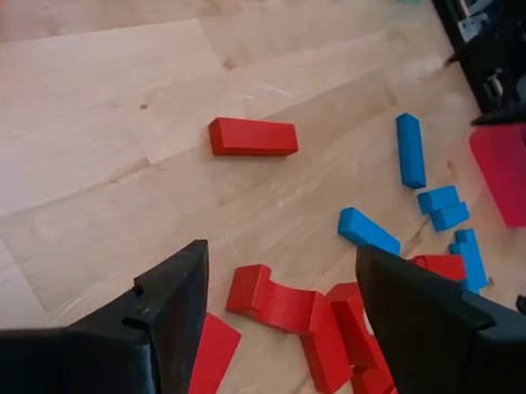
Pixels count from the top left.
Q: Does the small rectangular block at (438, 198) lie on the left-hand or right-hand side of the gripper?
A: right
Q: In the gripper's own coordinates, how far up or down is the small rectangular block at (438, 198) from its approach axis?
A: down: 0.090m
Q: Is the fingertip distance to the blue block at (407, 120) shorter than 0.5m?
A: yep
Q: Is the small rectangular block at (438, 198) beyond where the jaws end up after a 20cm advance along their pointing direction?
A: yep
